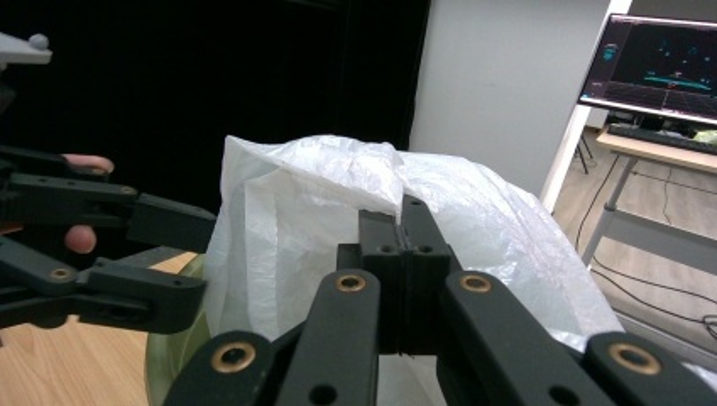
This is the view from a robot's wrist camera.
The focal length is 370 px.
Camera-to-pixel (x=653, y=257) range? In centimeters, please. 211
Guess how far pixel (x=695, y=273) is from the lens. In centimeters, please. 200
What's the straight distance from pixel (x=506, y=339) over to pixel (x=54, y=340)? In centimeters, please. 49
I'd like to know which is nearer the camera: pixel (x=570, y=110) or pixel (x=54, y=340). pixel (x=54, y=340)
